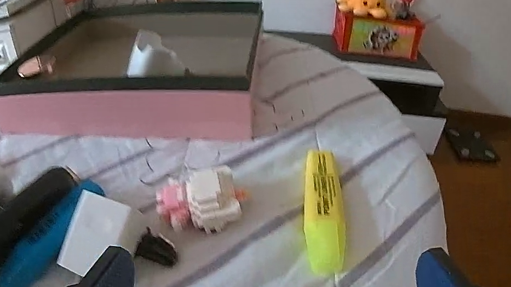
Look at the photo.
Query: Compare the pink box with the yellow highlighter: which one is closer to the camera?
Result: The yellow highlighter.
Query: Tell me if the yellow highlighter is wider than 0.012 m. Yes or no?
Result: Yes.
